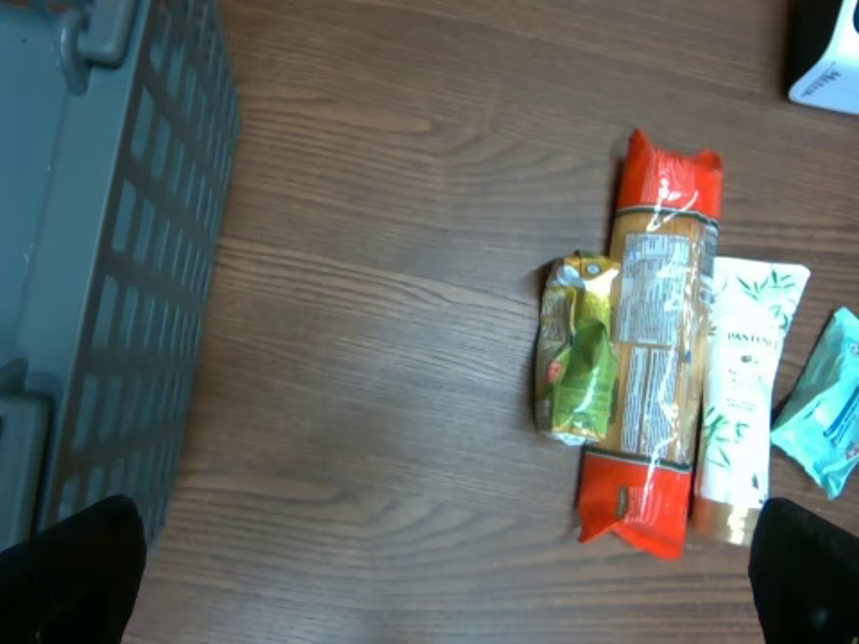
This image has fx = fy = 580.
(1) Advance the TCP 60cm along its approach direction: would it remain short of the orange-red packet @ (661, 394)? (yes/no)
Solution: No.
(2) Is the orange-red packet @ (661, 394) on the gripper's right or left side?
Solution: Right.
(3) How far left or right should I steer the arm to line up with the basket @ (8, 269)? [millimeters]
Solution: 293mm left.
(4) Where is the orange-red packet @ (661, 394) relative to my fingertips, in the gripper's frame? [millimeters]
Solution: 156mm right, 152mm down and 274mm forward.
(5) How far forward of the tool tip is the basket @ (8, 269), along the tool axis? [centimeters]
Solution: 29.5cm.
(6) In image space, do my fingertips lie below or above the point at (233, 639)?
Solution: Above.
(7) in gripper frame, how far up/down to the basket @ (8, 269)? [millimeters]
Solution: 67mm down.
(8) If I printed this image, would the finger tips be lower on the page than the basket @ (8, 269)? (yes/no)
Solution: Yes.
